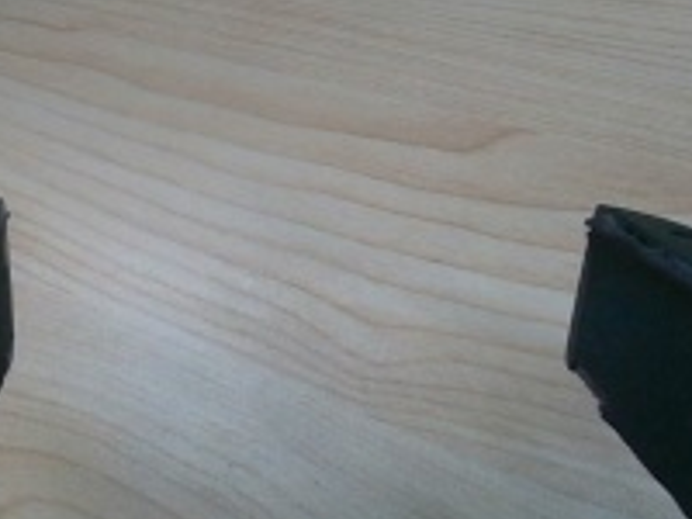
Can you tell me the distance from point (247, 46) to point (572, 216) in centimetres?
10.2

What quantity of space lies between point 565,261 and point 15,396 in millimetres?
113

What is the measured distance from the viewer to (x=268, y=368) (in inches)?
5.71

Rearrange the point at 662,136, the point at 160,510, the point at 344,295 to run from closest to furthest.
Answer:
the point at 160,510 → the point at 344,295 → the point at 662,136

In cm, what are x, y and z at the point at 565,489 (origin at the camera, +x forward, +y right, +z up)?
(13.2, 3.5, -3.7)

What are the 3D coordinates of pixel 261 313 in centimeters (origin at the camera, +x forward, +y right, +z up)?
(15.3, -1.8, -1.1)

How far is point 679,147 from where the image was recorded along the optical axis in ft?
0.60

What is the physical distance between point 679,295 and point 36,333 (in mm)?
118

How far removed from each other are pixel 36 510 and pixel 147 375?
3.1 centimetres

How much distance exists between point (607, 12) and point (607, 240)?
0.15 meters

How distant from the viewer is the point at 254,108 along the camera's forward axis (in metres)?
0.20

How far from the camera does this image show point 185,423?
13.7 cm

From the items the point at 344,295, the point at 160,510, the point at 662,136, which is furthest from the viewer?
the point at 662,136

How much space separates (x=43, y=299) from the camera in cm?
15.5

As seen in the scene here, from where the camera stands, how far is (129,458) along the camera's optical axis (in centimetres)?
13.2

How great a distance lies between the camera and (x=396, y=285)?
0.16m

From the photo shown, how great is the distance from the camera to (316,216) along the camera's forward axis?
17.0 cm

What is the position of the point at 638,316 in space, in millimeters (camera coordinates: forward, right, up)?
(91, 32, -6)

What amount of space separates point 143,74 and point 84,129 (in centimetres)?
2.7

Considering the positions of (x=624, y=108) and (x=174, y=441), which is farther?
(x=624, y=108)

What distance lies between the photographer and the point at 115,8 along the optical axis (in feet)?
0.75

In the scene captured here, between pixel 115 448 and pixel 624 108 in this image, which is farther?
pixel 624 108

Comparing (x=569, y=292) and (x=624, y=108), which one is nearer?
(x=569, y=292)
